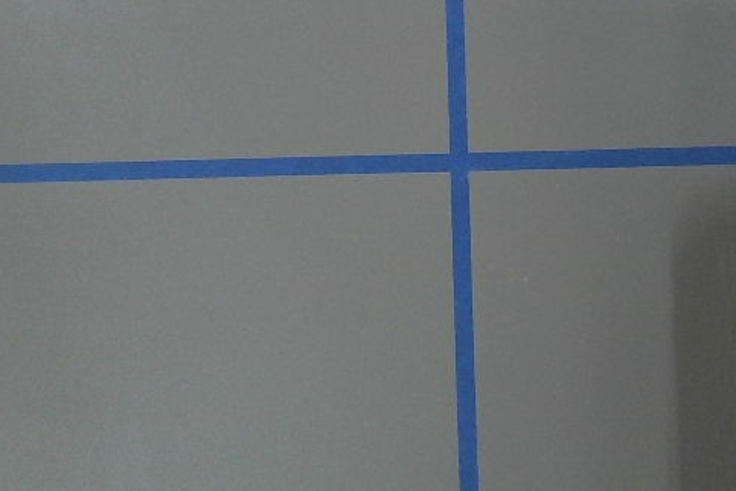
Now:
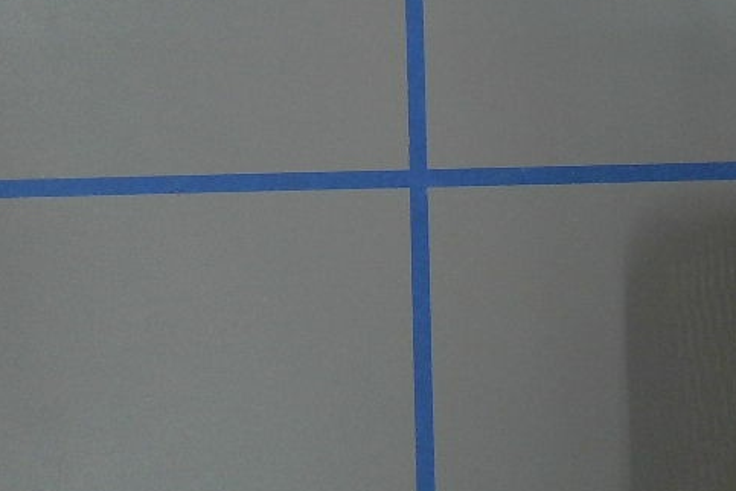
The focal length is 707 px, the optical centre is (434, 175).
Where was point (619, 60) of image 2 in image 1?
[666, 39]
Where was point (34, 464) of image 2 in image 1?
[69, 452]
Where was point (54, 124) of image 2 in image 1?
[86, 107]
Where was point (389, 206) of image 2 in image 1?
[429, 191]
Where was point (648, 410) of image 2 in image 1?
[696, 400]
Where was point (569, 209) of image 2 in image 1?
[614, 194]
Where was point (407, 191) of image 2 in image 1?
[447, 175]
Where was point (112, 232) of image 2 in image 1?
[146, 217]
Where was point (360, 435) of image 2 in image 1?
[400, 424]
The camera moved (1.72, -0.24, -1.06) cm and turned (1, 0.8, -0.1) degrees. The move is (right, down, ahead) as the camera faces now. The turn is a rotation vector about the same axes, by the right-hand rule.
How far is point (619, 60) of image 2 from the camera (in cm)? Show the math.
In image 1: (666, 39)
Lens distortion: small
Corrected for the turn = (666, 39) rotated by (-1, -0.8, 0.1) degrees = (655, 53)
Parallax in x = 655 − 619 = 36 px
Pixels from centre = 655 − 434 = 221 px
Depth = (focal length × move right − pixels from centre × move ahead) ÷ parallax = (707 × 1.72 − 221 × (-1.06)) ÷ 36 = (1216.04 − (-234.26)) ÷ 36 = 1450.3 ÷ 36 = 40.3 cm
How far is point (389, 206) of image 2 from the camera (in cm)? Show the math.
In image 1: (429, 191)
Lens distortion: small
Corrected for the turn = (429, 191) rotated by (-1, -0.8, 0.1) degrees = (419, 203)
Parallax in x = 419 − 389 = 30 px
Pixels from centre = 419 − 434 = -15 px
Depth = (focal length × move right − pixels from centre × move ahead) ÷ parallax = (707 × 1.72 − (-15) × (-1.06)) ÷ 30 = (1216.04 − 15.9) ÷ 30 = 1200.14 ÷ 30 = 40.0 cm
